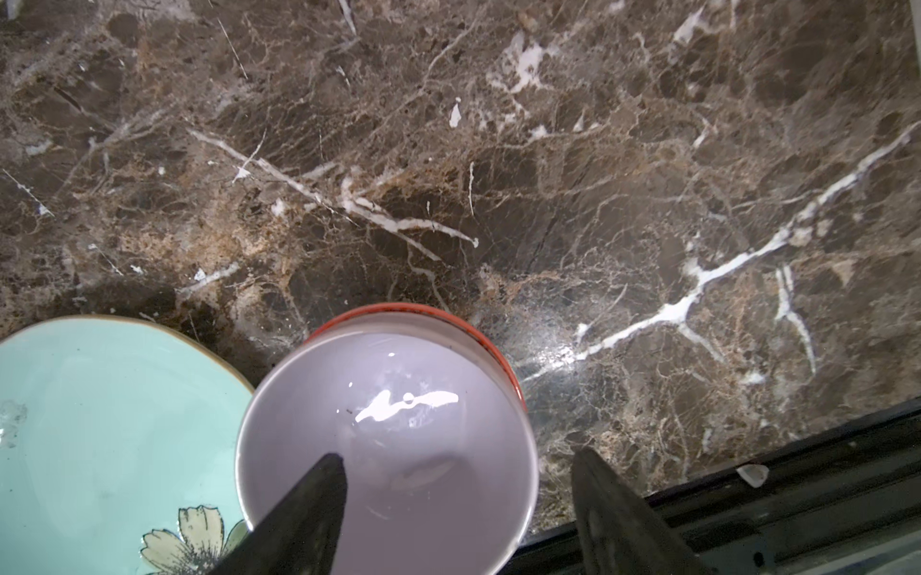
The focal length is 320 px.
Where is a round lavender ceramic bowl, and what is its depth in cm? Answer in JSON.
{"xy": [398, 392], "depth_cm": 16.1}
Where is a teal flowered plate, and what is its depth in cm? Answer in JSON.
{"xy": [123, 406], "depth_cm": 20.0}
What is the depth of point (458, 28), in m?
0.175
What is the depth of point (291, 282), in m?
0.192
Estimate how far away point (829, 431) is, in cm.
20.8
